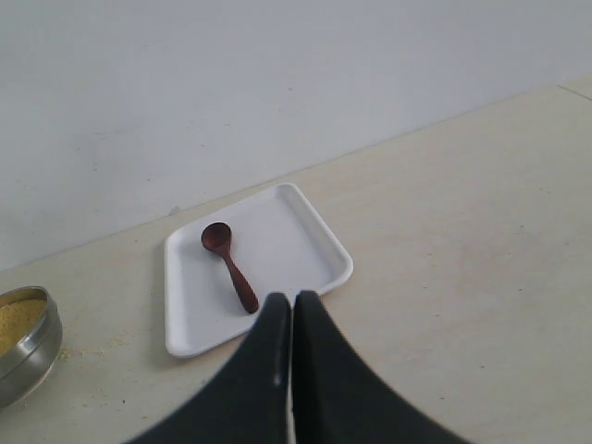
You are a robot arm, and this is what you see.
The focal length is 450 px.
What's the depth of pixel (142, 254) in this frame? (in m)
0.631 metres
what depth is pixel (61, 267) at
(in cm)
68.1 centimetres
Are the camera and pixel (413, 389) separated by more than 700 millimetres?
no
